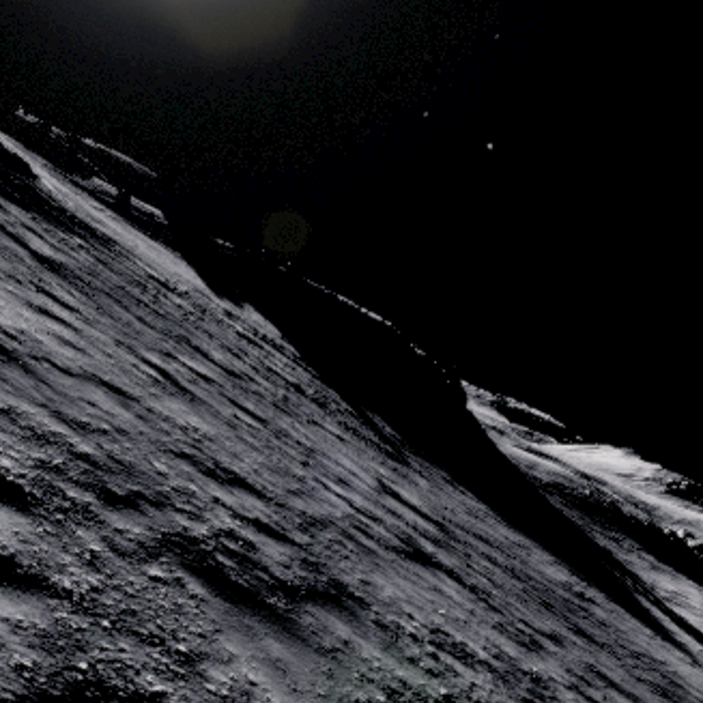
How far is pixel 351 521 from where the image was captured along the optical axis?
11000 mm

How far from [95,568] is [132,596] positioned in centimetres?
36

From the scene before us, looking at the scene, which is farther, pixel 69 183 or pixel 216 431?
pixel 69 183

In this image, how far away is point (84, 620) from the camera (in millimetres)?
4596

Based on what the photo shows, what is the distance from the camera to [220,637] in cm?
552

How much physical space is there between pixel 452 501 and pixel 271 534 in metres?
11.9

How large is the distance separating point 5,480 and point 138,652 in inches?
74.4

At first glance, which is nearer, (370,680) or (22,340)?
(370,680)

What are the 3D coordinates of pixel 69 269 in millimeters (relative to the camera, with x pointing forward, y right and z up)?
(14158, -5988, 1724)

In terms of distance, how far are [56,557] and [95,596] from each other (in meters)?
0.43

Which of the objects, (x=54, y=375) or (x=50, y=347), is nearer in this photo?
(x=54, y=375)

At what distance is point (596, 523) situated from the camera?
174 feet

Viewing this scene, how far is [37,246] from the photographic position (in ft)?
46.3

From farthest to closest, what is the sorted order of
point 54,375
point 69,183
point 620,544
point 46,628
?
point 620,544 > point 69,183 > point 54,375 > point 46,628

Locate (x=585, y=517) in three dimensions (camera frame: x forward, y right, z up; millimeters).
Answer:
(52098, 17047, -12172)

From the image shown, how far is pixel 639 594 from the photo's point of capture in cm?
2835

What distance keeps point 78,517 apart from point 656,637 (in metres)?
20.0

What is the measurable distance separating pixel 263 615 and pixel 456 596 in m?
5.50

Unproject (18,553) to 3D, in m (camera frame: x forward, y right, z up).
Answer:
(4.76, -2.37, -1.43)

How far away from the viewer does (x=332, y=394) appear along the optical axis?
23.5 meters

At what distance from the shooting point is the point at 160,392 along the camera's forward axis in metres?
10.6

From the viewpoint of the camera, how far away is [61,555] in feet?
16.7

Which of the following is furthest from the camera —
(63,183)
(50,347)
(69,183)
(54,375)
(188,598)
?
(69,183)
